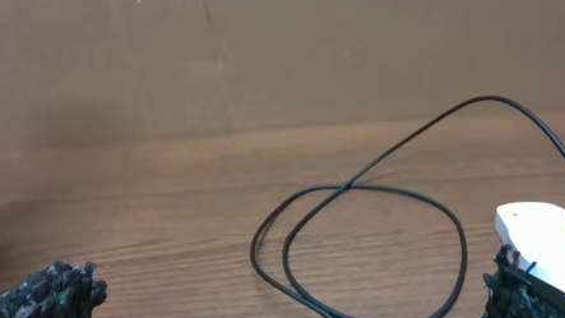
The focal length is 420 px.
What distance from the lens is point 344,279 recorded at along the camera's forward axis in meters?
0.379

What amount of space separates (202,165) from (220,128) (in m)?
0.103

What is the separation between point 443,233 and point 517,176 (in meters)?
0.137

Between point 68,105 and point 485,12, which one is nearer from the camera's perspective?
point 485,12

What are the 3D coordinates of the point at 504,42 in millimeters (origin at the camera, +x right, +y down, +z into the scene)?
(314, -164, 565)

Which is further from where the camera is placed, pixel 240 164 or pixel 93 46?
pixel 93 46

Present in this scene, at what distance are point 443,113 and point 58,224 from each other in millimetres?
549

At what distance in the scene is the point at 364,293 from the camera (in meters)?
0.363

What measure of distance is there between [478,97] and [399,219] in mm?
264

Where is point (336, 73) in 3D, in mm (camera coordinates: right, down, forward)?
(81, -129, 614)

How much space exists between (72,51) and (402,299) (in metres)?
0.589

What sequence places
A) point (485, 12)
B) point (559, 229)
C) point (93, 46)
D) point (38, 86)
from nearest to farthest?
1. point (559, 229)
2. point (485, 12)
3. point (93, 46)
4. point (38, 86)

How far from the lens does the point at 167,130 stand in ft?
2.272

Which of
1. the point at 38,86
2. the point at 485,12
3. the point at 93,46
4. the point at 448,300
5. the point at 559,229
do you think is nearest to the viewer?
the point at 559,229

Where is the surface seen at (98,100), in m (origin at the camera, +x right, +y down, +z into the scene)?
(-0.299, -0.096, 0.677)

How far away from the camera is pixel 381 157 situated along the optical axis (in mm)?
502

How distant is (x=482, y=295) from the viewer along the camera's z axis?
341 millimetres

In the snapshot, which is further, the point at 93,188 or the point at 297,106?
the point at 297,106

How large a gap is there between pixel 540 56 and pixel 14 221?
2.447ft

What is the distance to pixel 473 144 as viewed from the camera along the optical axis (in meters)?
0.543

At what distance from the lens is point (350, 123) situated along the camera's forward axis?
64.6 centimetres

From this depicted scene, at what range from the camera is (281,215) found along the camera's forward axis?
1.544 feet

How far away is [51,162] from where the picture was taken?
0.678 meters
